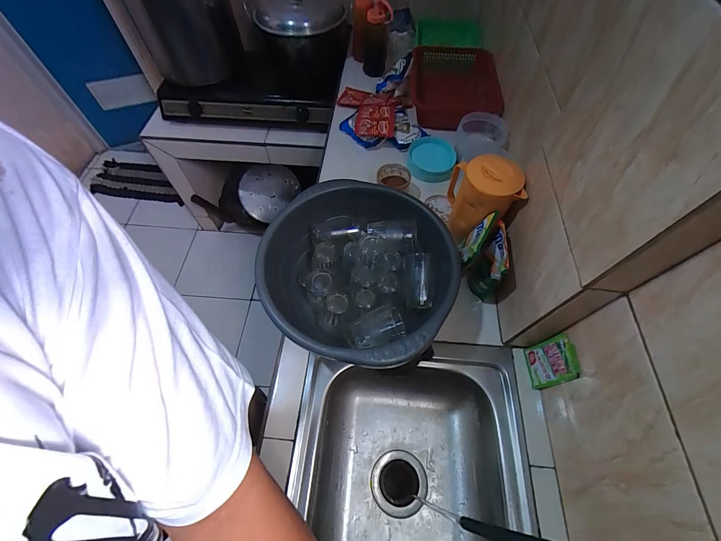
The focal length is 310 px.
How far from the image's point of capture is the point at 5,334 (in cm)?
12.8

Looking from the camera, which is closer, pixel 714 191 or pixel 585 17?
pixel 714 191

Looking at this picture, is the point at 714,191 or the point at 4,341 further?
the point at 714,191

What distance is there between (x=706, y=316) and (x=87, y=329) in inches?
20.04

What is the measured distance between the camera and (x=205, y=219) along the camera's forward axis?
170.1cm

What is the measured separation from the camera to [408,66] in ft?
3.362

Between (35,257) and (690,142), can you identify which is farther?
(690,142)

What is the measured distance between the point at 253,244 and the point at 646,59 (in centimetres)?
170.7

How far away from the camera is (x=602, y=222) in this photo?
1.274ft

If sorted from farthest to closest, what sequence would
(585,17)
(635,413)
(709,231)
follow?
(585,17), (635,413), (709,231)

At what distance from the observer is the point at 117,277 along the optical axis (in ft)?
0.567

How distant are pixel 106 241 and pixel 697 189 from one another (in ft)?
1.489

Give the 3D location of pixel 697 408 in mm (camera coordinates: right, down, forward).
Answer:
(339, 139, 313)

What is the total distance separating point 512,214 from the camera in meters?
0.624

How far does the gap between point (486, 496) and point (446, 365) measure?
0.795 feet

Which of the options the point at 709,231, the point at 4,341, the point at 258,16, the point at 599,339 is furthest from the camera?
the point at 258,16

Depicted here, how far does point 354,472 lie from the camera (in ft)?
2.038

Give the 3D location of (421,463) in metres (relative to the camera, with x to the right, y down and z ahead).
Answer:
(0.124, 0.391, 0.629)

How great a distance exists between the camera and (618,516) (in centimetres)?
39.2

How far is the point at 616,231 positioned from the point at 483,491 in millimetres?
513

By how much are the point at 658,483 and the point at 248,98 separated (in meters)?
1.400

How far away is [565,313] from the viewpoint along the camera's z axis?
48.5 centimetres

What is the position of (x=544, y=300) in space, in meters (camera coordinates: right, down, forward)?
(0.290, 0.047, 0.489)
